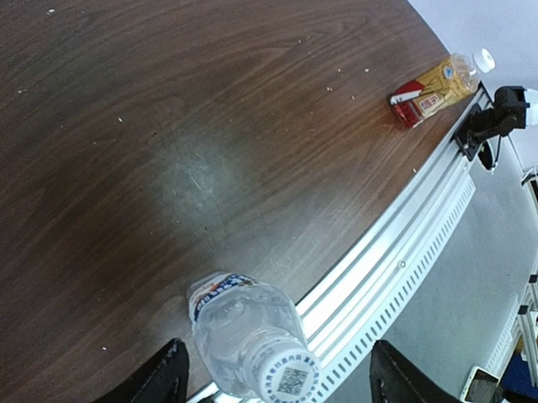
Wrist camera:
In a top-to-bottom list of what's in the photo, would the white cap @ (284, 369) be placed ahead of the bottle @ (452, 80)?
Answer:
no
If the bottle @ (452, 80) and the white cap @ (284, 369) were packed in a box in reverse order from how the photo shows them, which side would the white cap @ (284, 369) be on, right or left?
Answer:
right
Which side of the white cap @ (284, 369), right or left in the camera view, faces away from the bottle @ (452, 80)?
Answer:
left
